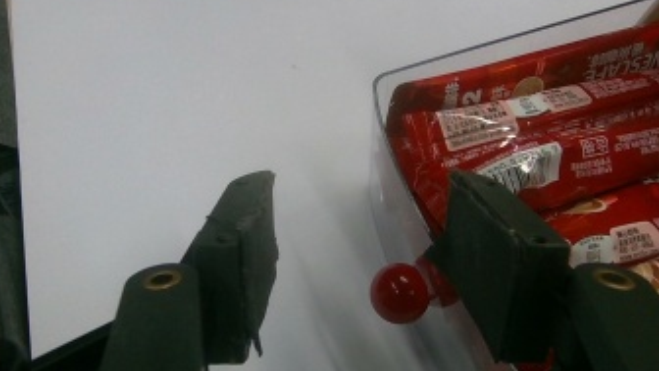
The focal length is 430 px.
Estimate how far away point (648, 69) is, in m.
0.157
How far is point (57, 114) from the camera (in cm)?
18.9
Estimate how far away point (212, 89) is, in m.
0.211
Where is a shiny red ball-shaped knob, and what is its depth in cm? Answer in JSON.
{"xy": [401, 297], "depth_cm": 11.9}
